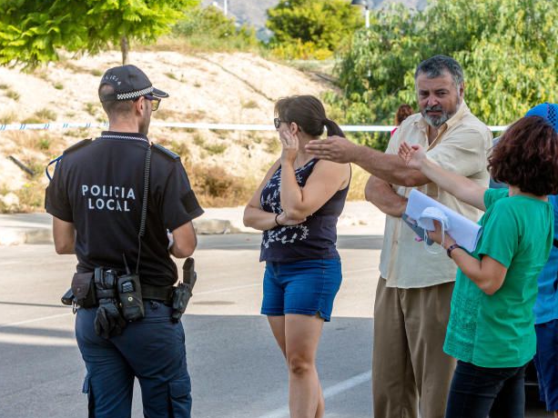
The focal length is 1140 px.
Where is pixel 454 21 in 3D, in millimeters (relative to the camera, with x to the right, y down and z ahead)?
(4948, -5294, 32077)

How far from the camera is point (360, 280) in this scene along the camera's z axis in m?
13.1

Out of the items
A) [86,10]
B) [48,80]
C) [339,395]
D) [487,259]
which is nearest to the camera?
[487,259]

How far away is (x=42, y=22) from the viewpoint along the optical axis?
897 inches

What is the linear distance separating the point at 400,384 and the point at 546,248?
143 centimetres

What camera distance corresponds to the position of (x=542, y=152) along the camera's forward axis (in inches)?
161

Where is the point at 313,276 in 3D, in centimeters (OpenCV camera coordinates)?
(17, 33, 555)

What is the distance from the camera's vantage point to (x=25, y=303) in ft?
38.7

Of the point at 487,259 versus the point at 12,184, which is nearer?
the point at 487,259

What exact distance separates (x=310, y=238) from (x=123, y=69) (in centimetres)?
146

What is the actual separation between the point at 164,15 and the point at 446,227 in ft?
67.1

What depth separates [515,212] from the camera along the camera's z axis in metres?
4.09

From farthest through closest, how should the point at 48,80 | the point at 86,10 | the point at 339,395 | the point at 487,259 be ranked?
the point at 48,80, the point at 86,10, the point at 339,395, the point at 487,259

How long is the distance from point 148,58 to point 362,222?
59.5ft

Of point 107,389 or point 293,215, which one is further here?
point 293,215

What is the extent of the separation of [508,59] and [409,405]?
25901mm

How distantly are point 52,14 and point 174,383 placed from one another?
19.5m

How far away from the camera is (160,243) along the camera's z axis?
180 inches

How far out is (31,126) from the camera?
22661 millimetres

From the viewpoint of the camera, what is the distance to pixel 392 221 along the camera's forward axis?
5.43 metres

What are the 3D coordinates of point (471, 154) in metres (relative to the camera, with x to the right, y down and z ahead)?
(0.86, -0.24, 5.11)

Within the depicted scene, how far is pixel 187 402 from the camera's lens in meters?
4.62

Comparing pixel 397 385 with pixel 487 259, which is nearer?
pixel 487 259
